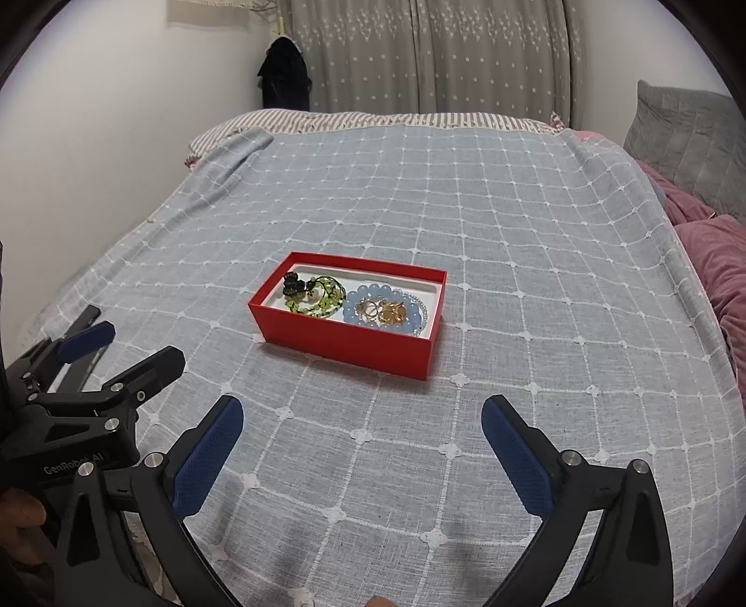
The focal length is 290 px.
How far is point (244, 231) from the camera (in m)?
0.53
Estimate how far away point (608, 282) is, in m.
0.32
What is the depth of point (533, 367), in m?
0.24
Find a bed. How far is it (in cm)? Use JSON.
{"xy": [513, 223], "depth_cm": 47.5}
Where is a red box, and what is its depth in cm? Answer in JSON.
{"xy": [344, 345], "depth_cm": 25.5}
